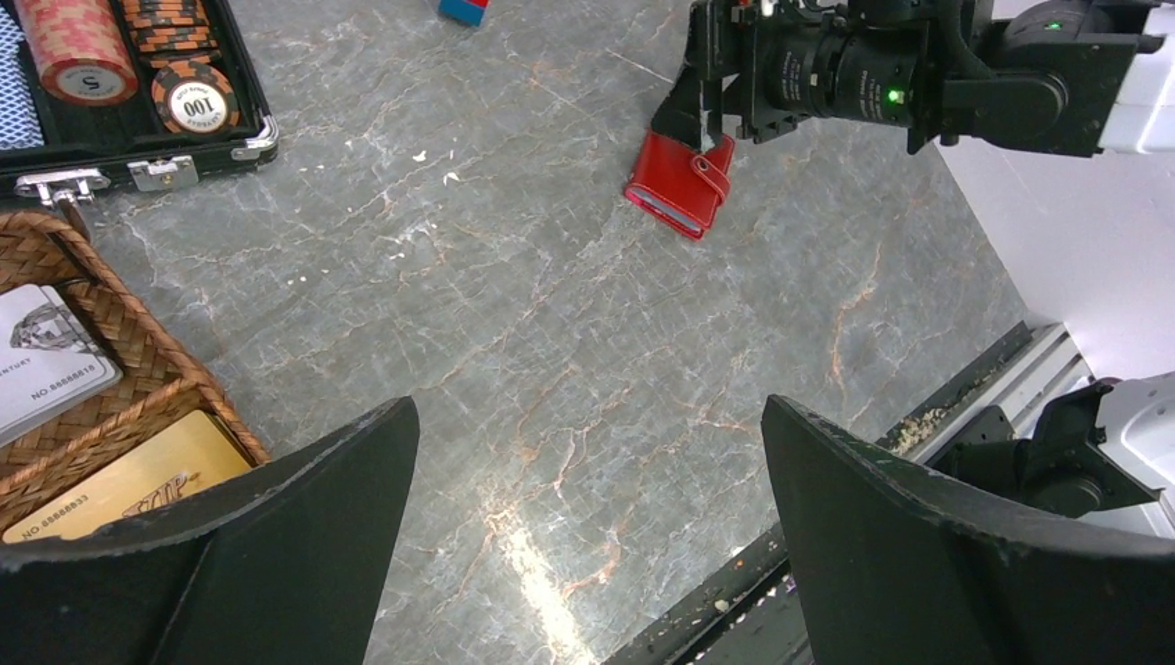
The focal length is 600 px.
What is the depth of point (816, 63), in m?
0.38
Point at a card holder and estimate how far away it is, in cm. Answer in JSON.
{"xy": [679, 186], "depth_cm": 48.6}
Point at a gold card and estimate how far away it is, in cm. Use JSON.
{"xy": [184, 460], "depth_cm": 28.4}
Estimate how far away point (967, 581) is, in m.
0.07
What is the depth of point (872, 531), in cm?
9.1
